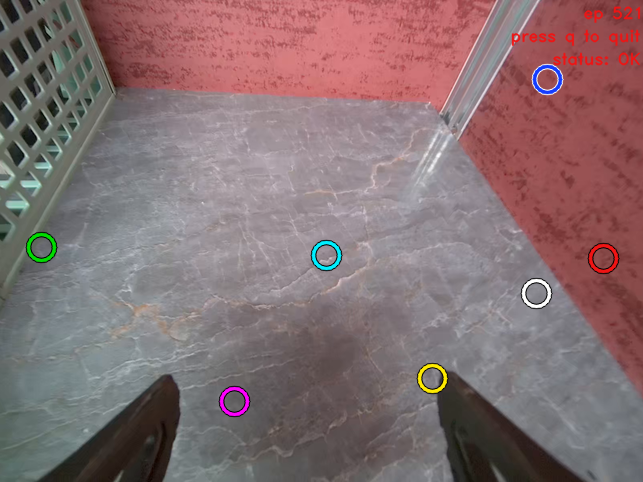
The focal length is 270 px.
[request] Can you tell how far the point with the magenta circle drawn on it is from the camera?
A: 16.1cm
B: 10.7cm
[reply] A
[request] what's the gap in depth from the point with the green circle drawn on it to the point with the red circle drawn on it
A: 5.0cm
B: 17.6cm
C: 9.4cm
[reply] C
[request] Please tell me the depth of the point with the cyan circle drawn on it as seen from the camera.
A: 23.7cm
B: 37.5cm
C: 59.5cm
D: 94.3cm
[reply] A
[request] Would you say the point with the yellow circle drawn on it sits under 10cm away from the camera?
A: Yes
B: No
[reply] B
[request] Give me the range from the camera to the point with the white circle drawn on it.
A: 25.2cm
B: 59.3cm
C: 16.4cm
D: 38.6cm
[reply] A
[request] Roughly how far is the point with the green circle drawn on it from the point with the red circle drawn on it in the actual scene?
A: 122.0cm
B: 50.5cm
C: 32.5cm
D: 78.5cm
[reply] B
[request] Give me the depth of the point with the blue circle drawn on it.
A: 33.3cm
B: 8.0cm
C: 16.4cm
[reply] A
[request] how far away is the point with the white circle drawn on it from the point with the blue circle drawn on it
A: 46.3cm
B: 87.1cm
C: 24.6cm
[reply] C
